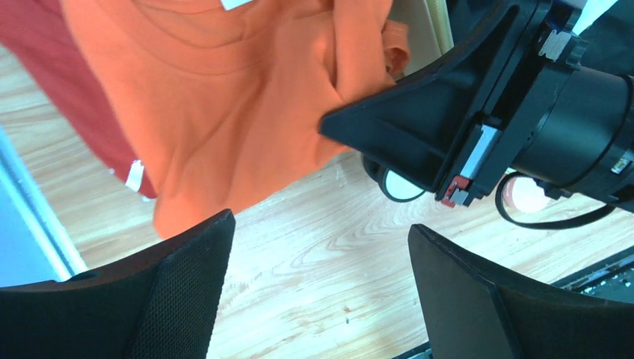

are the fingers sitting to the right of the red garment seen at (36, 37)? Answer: yes
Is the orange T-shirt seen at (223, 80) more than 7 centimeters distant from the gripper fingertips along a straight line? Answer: yes
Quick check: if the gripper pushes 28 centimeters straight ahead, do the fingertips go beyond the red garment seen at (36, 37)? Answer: yes
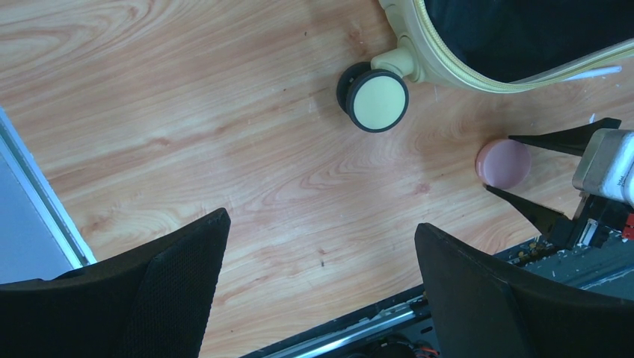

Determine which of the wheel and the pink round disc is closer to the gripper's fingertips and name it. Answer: the wheel
